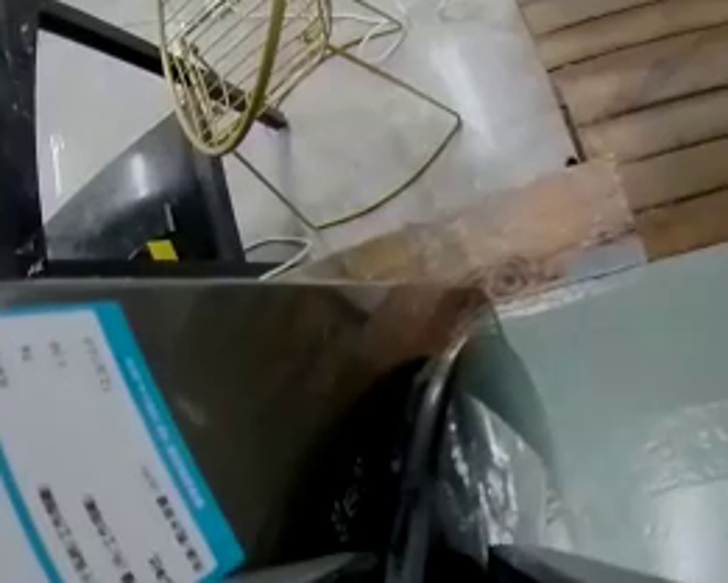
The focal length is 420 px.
The depth of the point at 704,104 is 55.3 centimetres.
In this image, the depth of the point at 188,495 is roughly 8.1 centimetres.
The direct distance between the point at 620,65 and the point at 704,104 works out to 19.6 centimetres.
